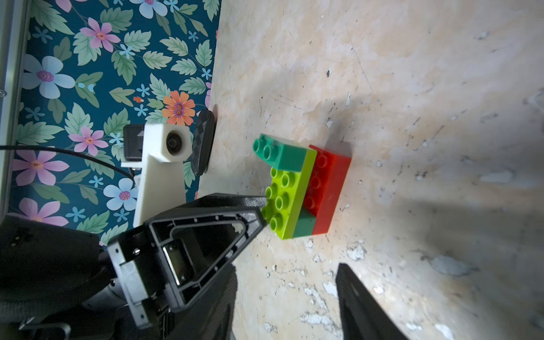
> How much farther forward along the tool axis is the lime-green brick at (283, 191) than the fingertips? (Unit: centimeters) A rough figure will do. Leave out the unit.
5
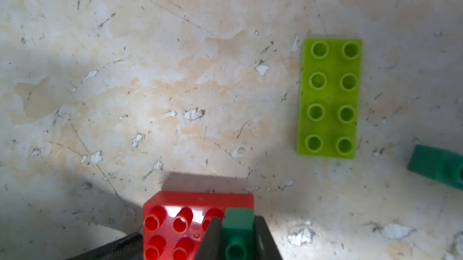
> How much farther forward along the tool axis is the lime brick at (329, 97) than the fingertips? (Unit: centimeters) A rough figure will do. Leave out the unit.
4
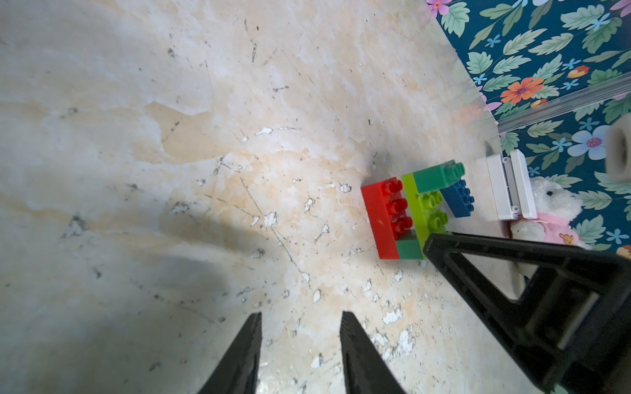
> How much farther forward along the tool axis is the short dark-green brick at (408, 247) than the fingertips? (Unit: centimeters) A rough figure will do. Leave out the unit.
8
